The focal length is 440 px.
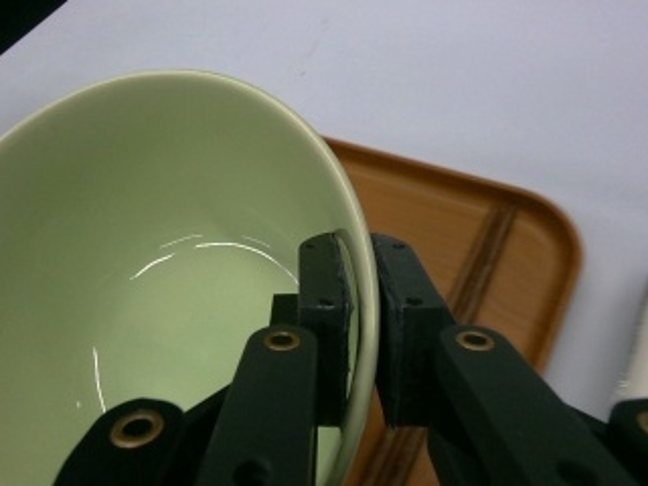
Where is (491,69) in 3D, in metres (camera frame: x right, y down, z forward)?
(0.103, -0.107, 0.273)

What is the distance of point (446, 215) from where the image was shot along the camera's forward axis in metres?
0.22

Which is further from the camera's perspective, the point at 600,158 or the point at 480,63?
the point at 480,63

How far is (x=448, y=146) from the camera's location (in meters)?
0.25

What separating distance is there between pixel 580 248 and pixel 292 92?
0.21 metres

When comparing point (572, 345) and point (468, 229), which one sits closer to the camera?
point (572, 345)

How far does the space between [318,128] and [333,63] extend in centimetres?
6.5

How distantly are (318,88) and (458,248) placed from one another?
15.9 cm

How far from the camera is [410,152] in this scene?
252 millimetres

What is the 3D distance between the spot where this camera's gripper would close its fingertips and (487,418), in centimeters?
6.2

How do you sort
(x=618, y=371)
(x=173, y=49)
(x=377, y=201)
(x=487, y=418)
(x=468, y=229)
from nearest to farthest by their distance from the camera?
(x=487, y=418), (x=618, y=371), (x=468, y=229), (x=377, y=201), (x=173, y=49)

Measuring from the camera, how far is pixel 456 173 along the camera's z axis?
0.22 metres

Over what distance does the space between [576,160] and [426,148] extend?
0.07 m

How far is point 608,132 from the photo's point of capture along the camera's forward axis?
228 millimetres

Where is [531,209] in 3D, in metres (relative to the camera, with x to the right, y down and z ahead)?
(0.097, -0.016, 0.207)

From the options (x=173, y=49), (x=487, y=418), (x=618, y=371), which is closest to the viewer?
(x=487, y=418)

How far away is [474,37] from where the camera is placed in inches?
11.56

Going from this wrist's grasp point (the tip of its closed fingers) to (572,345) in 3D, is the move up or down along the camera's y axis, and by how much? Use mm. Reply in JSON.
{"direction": "down", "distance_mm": 35}

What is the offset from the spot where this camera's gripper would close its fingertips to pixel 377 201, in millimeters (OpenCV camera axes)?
(23, -29, 123)

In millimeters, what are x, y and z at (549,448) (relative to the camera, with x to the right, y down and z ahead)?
(25, 23, 49)

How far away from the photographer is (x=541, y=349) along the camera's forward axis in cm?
17.1

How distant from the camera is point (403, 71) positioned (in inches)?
11.48

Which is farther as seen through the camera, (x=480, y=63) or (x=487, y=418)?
(x=480, y=63)

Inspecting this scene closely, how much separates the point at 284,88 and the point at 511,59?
0.15m

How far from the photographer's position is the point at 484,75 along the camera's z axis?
0.27 m

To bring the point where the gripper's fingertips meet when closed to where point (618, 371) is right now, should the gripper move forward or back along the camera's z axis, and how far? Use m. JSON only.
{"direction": "forward", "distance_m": 0.056}

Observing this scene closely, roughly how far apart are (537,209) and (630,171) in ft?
0.17
